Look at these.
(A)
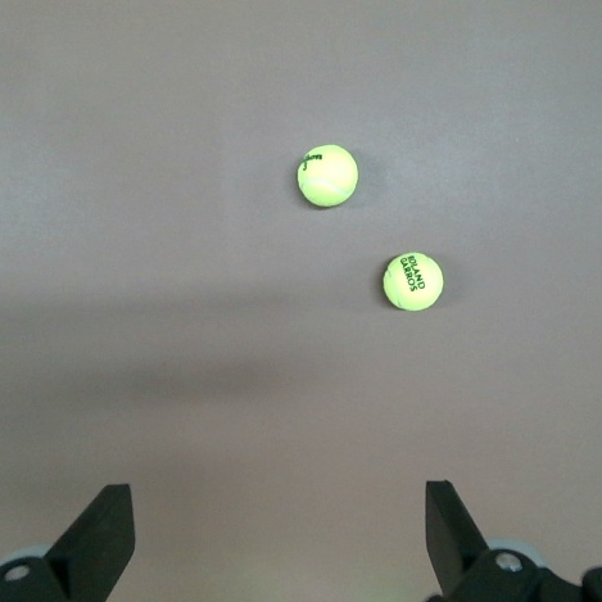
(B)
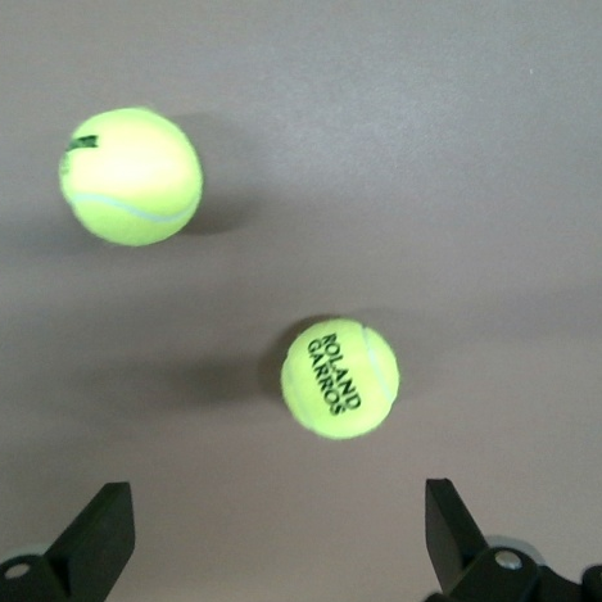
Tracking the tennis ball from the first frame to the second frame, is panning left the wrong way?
no
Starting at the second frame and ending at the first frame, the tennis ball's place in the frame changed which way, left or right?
right
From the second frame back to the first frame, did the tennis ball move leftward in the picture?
no
